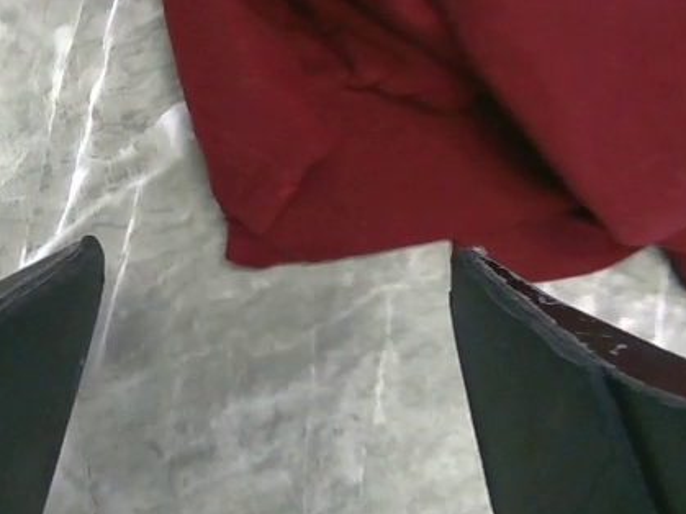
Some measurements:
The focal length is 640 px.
find the forward offset of the red cloth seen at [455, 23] from the fingertips along the gripper's axis
Answer in inches. Answer in JSON.
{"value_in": 3.1}
Is the target, the red cloth, left or right of where the fingers are? Answer in JSON.
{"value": "right"}
